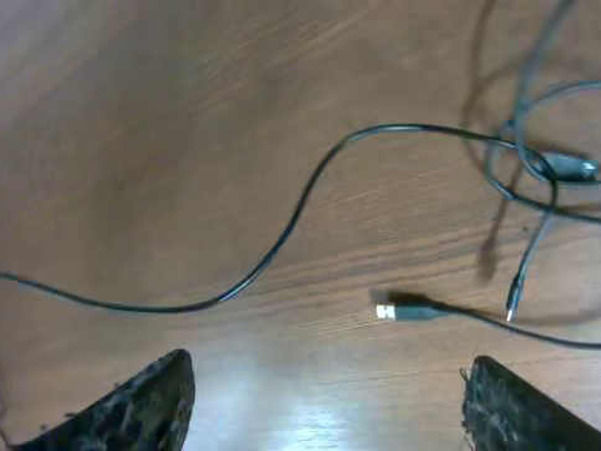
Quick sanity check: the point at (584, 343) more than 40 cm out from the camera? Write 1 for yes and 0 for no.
0

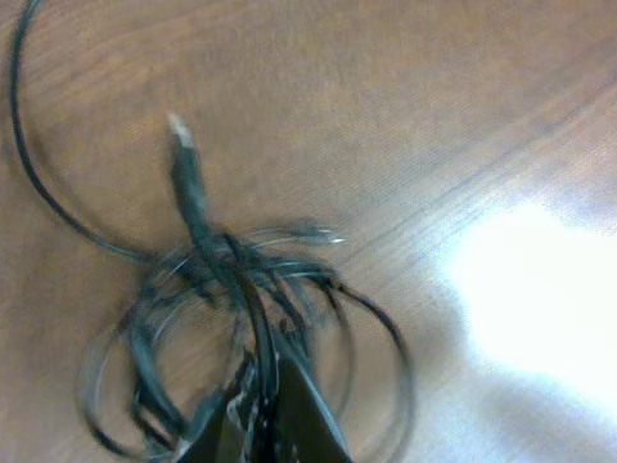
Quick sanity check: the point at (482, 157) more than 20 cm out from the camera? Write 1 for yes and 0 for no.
1

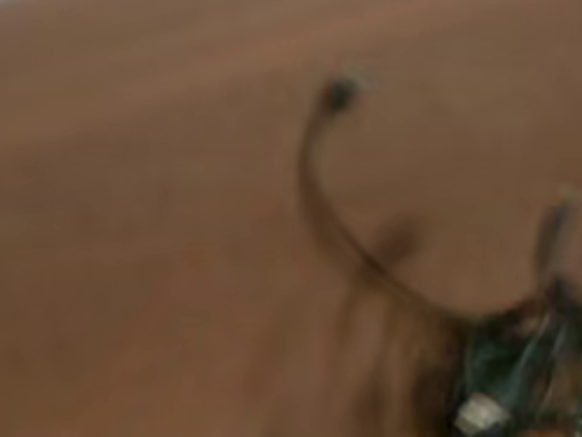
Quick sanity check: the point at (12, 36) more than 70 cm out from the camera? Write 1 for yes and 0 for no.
0

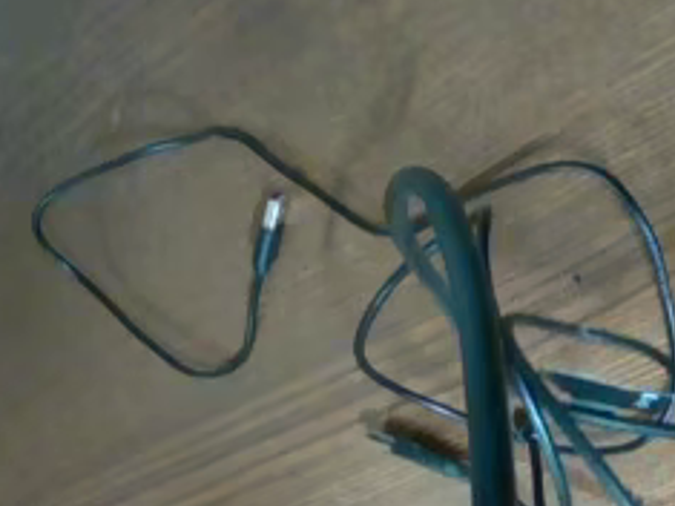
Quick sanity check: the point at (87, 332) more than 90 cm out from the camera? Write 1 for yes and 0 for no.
0

